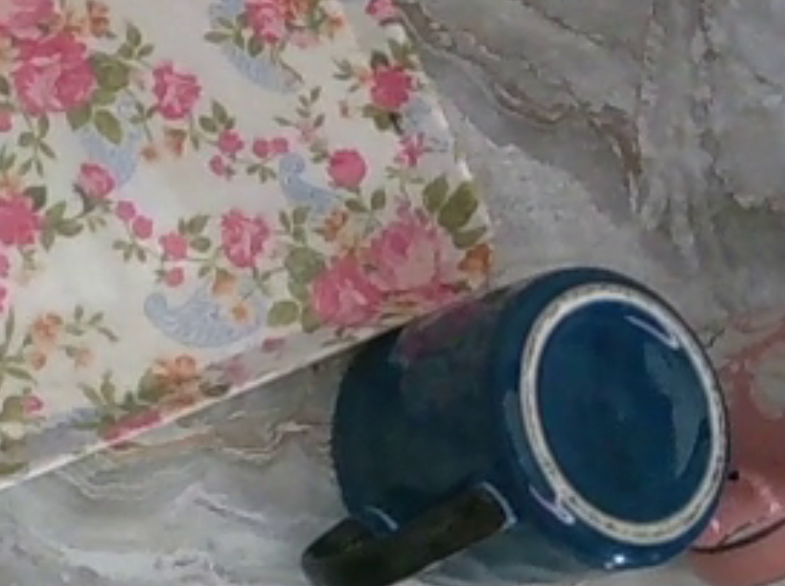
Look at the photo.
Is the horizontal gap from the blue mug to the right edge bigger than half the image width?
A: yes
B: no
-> B
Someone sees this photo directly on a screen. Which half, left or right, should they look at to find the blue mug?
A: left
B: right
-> B
